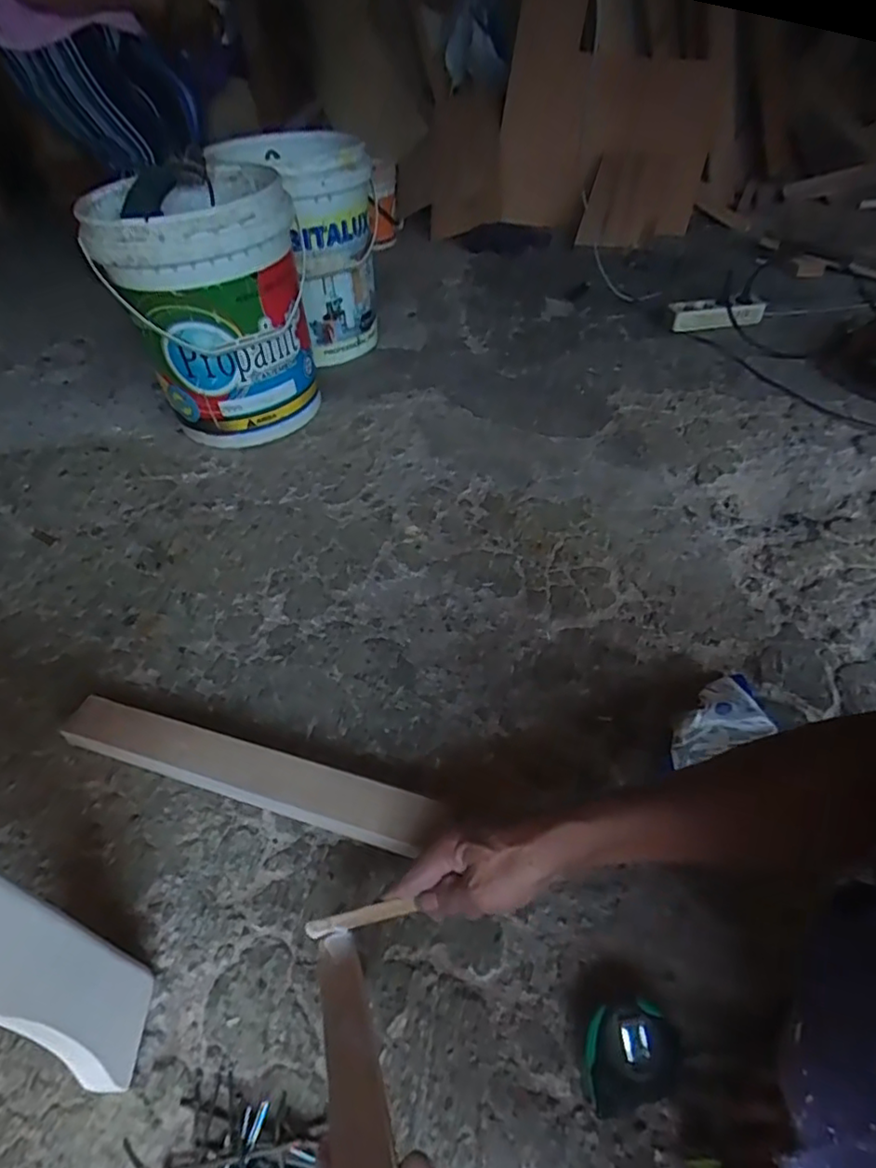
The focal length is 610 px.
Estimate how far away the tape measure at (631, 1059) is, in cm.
44.8
